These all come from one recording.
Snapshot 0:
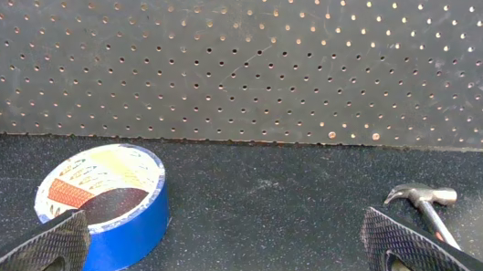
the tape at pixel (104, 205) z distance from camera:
0.265 m
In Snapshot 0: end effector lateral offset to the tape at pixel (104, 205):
left by 0.110 m
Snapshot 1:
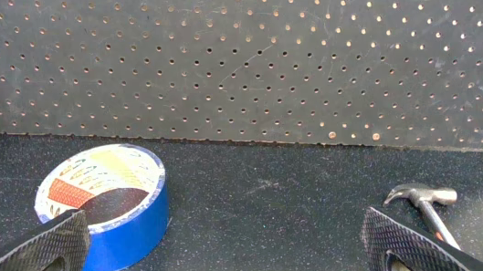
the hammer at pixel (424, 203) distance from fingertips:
0.245 m
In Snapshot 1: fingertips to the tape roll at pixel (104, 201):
0.206 m
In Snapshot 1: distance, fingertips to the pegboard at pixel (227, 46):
0.228 m
